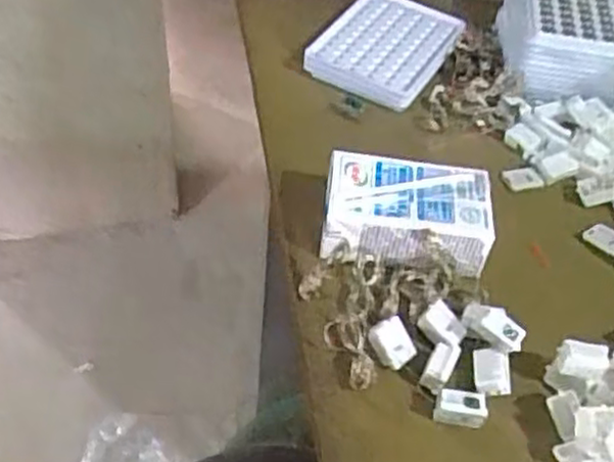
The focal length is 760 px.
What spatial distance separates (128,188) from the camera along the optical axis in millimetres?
1298

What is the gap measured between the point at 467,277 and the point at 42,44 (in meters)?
0.791

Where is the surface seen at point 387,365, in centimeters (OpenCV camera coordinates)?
(4.7, 7.9, 44.0)

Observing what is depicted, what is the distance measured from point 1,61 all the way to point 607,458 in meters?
0.968

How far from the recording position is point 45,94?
1.134 metres

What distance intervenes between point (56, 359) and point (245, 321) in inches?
12.20

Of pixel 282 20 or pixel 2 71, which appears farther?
pixel 2 71

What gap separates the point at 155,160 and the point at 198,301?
0.802 ft

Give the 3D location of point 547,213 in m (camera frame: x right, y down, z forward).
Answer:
(0.167, -0.012, 0.533)

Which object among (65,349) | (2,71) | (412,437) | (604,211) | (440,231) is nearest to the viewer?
(412,437)

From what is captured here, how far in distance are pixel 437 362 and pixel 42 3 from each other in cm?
79.2

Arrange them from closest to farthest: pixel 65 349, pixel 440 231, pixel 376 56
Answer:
pixel 440 231
pixel 376 56
pixel 65 349

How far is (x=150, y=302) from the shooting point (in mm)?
1255

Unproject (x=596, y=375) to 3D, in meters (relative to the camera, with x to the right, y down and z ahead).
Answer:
(0.163, 0.082, 0.425)

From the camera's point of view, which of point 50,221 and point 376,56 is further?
point 50,221

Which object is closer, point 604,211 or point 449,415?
point 449,415

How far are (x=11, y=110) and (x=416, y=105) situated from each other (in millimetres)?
765

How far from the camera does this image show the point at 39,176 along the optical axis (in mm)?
1247

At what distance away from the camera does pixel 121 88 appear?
1.139 metres

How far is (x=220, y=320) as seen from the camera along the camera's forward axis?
1226 millimetres

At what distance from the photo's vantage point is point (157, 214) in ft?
4.442

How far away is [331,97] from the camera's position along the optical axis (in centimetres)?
60.2

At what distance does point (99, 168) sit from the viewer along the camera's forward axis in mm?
1258
